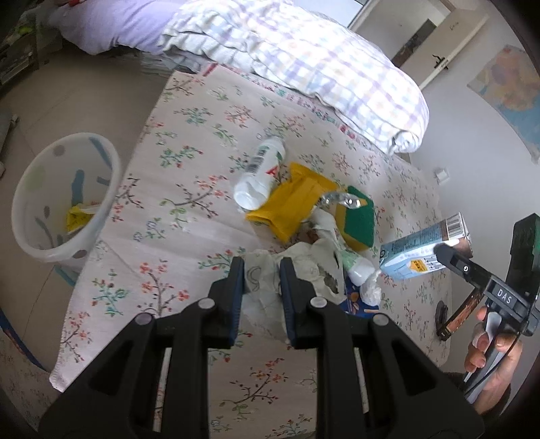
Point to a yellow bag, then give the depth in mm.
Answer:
[294, 203], 237 mm

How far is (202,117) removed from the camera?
273mm

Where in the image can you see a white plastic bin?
[64,196]

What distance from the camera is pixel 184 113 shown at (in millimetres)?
263

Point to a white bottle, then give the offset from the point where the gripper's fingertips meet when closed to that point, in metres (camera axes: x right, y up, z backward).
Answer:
(260, 176), offset (-0.001, 0.075, -0.095)

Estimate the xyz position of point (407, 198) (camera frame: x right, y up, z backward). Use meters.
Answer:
(0.362, 0.034, -0.423)

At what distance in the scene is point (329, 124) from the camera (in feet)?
1.29

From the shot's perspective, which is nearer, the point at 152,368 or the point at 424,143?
the point at 152,368

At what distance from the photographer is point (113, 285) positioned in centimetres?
14.6

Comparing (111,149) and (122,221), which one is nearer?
(122,221)

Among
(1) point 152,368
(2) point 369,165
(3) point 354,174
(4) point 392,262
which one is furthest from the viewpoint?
(2) point 369,165

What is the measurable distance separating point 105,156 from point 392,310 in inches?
19.46

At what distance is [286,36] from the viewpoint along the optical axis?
33.0cm

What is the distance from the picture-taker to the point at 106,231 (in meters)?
0.16

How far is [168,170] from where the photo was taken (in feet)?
0.72

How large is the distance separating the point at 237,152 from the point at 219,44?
0.31 metres

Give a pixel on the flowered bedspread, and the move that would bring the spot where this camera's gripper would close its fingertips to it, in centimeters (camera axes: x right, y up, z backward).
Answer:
[176,209], offset (-8.9, 3.8, -7.3)

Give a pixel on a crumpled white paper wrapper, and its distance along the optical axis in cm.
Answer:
(263, 287), 10.3 cm

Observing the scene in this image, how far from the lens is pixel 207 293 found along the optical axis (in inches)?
7.19

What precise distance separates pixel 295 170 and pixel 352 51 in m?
0.34

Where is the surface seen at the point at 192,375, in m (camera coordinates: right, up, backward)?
(-0.019, -0.046, -0.043)

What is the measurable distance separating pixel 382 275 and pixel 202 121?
36.3 centimetres
